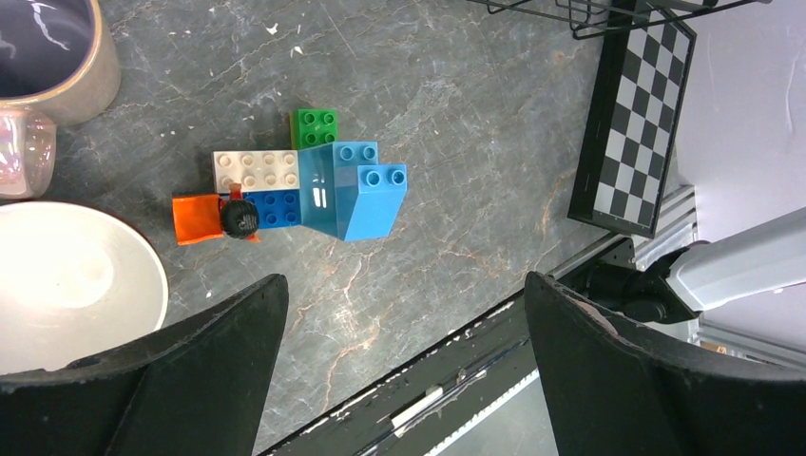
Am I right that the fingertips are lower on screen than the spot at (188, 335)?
no

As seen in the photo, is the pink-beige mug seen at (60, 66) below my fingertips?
no

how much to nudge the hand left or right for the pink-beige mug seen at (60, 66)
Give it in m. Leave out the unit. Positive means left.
0.233

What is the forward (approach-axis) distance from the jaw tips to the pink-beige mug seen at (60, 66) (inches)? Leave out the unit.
7.1

